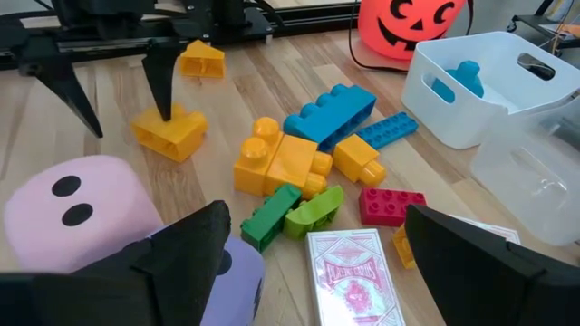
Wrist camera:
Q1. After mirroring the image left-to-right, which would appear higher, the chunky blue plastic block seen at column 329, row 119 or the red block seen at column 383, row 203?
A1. The chunky blue plastic block.

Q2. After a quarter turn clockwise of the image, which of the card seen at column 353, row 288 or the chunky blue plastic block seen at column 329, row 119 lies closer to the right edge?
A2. The chunky blue plastic block.

